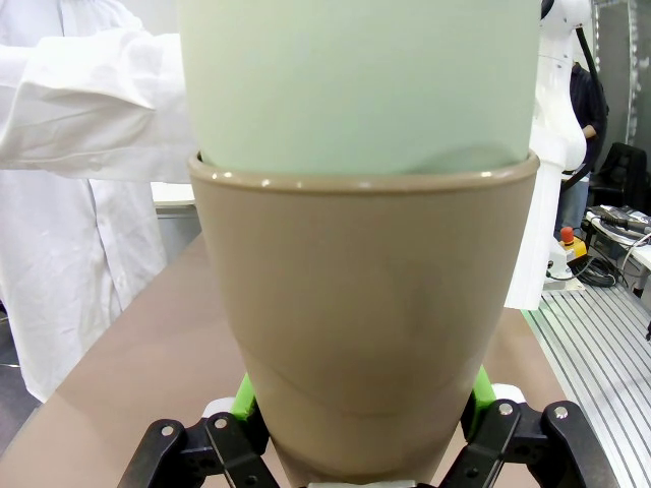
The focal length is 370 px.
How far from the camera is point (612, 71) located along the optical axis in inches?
102.27

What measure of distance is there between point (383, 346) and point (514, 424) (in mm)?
52

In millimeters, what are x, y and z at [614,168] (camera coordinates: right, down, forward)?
(2361, -669, 2308)

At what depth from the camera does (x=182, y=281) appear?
0.603 metres

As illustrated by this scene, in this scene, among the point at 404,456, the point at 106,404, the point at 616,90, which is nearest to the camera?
the point at 404,456

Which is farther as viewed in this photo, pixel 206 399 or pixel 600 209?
pixel 600 209

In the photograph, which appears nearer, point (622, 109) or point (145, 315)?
point (145, 315)

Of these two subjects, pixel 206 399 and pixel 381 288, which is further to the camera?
pixel 206 399

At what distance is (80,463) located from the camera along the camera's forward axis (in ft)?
0.852

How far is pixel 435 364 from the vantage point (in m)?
0.074

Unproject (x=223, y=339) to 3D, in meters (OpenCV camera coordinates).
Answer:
(-0.133, 0.116, 0.458)

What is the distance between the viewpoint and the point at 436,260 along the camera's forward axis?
0.200ft

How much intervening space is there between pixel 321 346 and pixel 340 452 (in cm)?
4.0

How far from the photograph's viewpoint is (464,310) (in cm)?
6.9

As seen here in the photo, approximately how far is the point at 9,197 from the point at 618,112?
14.214 feet

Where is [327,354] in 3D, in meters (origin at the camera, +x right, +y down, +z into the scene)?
(0.000, 0.021, 0.071)

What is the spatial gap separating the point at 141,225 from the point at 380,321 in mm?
659

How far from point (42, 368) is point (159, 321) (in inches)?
11.02

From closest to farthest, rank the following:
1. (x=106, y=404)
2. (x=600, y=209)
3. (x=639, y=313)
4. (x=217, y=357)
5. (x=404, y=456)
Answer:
1. (x=404, y=456)
2. (x=106, y=404)
3. (x=217, y=357)
4. (x=639, y=313)
5. (x=600, y=209)

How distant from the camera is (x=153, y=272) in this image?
2.109ft

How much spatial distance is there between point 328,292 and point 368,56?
0.130ft

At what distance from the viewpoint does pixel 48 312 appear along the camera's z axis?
485 millimetres

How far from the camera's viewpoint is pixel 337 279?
0.063 metres
